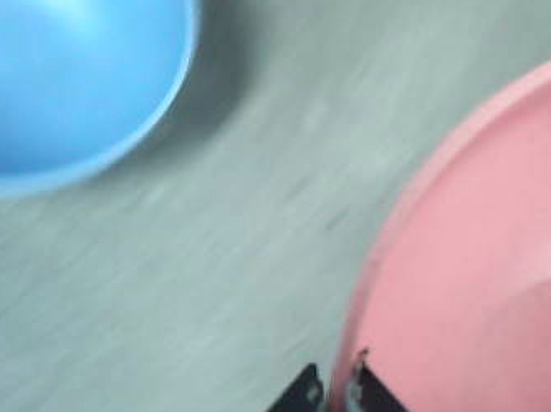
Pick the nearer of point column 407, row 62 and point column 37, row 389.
Point column 37, row 389

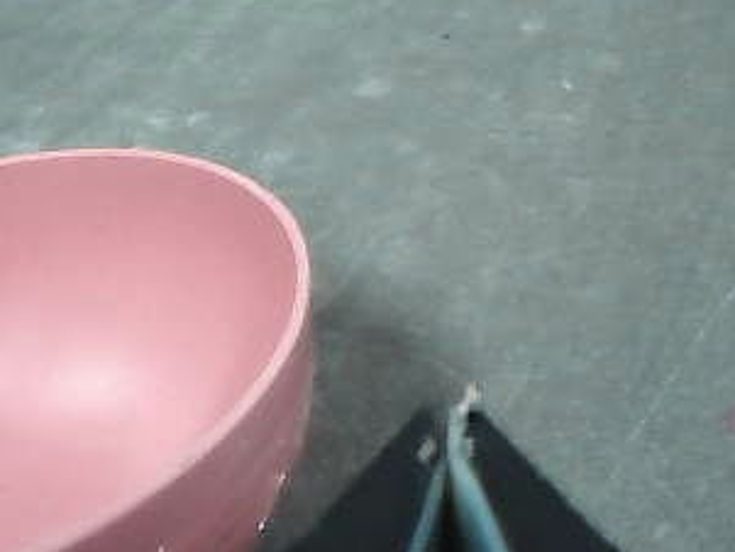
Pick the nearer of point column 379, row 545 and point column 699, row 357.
Point column 379, row 545

